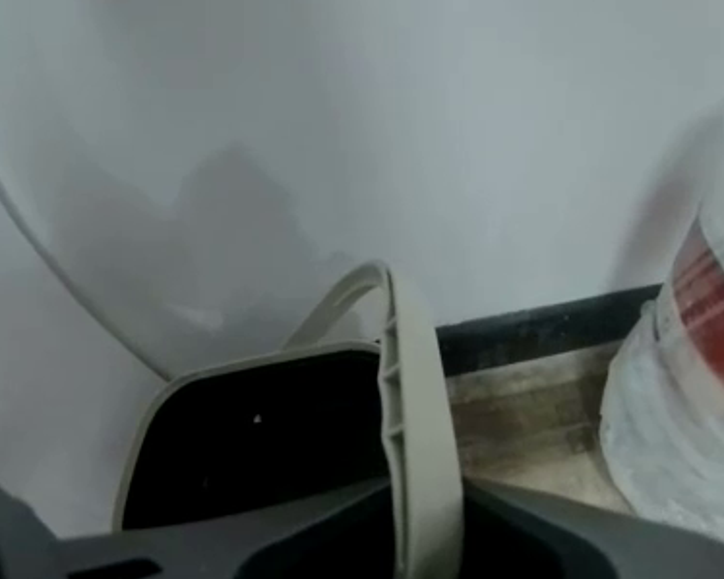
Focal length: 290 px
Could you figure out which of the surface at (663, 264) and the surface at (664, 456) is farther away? surface at (663, 264)
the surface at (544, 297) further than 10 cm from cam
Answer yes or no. Yes.
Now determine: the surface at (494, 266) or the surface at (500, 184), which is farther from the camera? surface at (494, 266)
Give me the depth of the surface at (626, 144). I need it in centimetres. 17.4
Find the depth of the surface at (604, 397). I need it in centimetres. 24.1
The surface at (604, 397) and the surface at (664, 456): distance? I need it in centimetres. 11.3
